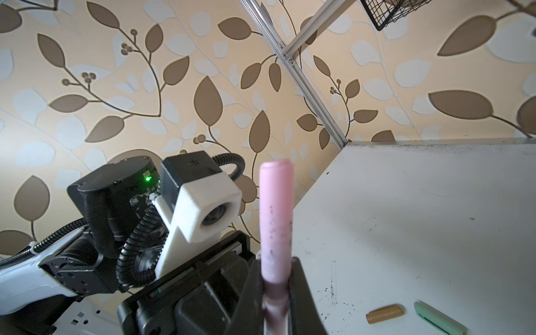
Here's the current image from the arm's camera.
[request] To carry the pink cap at x=275, y=208 over to the tan-brown cap at x=384, y=313, should the arm head toward the right side of the frame?
[reply] yes
[request] Sweeping the pink cap at x=275, y=208 away from the tan-brown cap at x=384, y=313 means moving it which way in the image, left or right?
[reply] left
